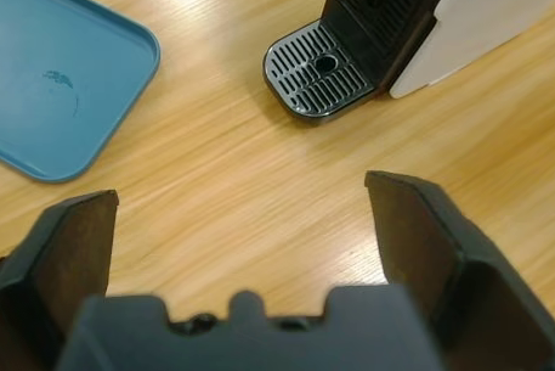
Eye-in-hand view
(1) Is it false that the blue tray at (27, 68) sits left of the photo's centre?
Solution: no
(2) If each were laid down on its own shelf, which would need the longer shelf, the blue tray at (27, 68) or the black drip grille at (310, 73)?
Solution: the blue tray
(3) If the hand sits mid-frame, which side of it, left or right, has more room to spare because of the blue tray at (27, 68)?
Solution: right
